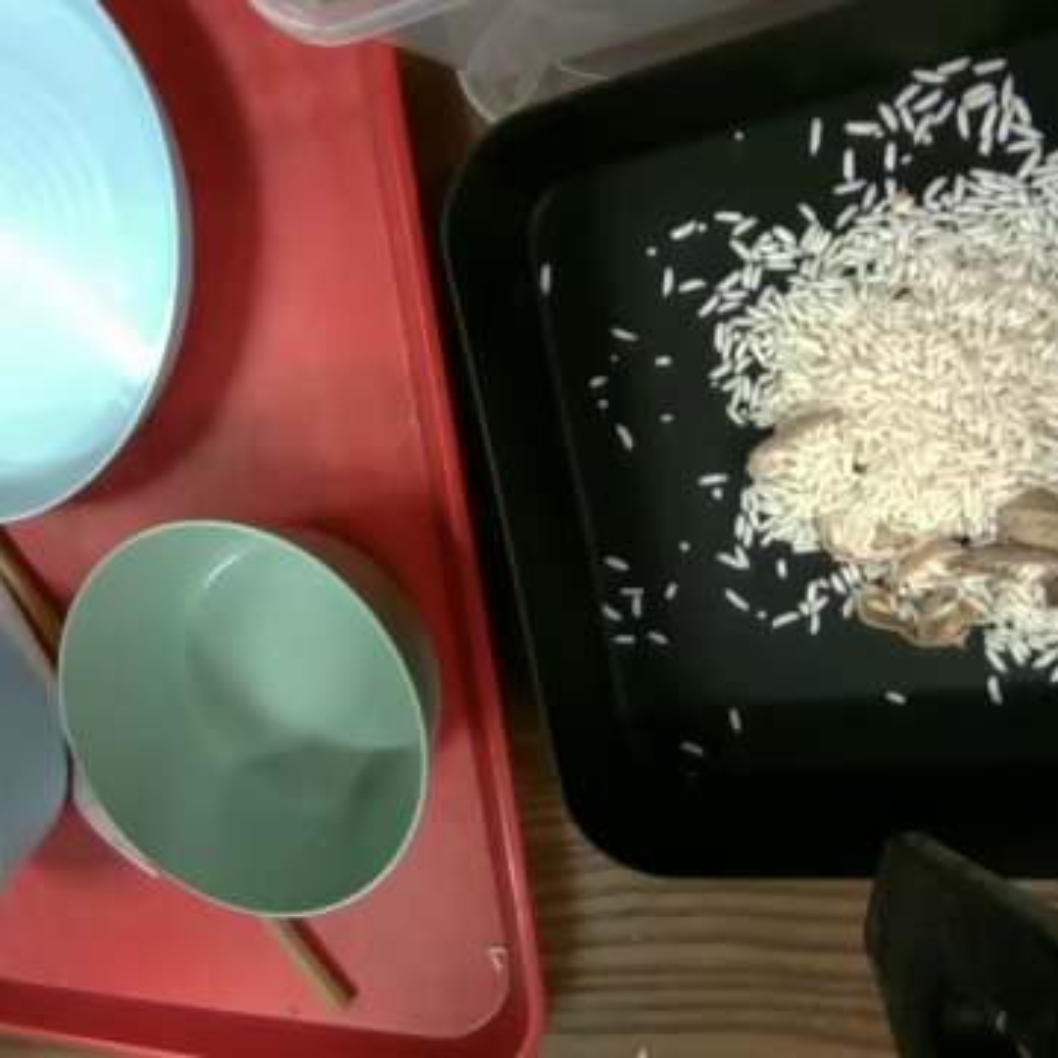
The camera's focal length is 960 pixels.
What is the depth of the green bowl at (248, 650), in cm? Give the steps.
Actual size ≈ 11.3 cm
Edges: (223, 904), (267, 533)
Size in pixels = √((267 - 223)² + (904 - 533)²) = 374 px
Distance = focal length · actual size / size in pixels = 960 · 11.3 / 374 = 29.0 cm
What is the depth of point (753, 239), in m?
0.232
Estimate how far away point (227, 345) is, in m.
0.295
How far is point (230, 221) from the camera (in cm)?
28.5
